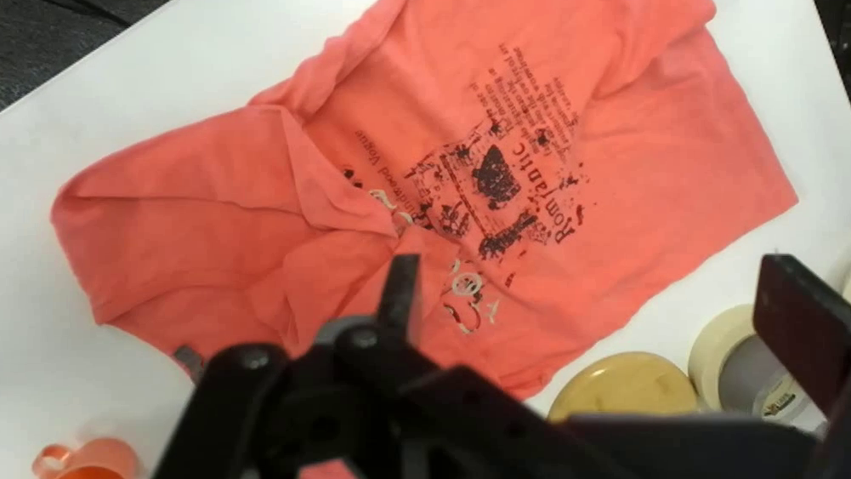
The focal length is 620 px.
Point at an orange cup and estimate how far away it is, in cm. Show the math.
Location: (90, 472)
Edges: (32, 468), (136, 468)
Size in pixels = 136 - 32 = 104 px
Real size ≈ 8.6 cm
Distance from the camera = focal length · real size / size in pixels = 620 · 8.6 / 104 = 51.3 cm
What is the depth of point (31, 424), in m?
0.490
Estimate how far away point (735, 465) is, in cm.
8.6
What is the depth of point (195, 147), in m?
0.443
